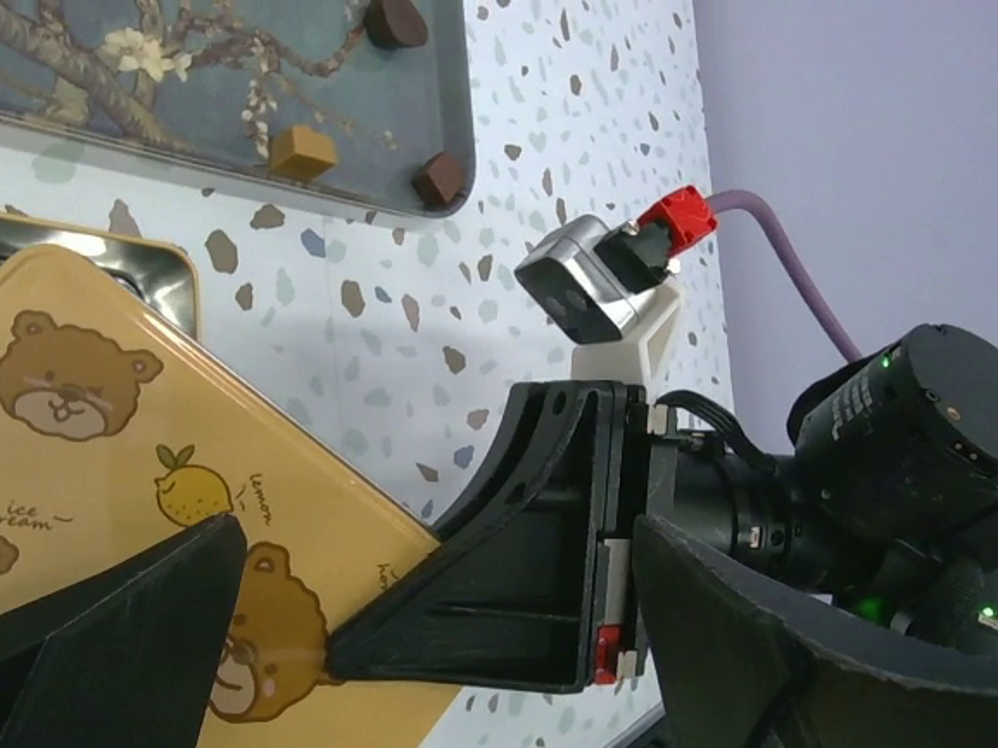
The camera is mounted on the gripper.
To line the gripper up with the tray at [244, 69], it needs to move 3.6 inches to the left.
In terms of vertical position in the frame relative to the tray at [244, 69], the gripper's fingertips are further down.
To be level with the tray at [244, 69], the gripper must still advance 9.3 inches.
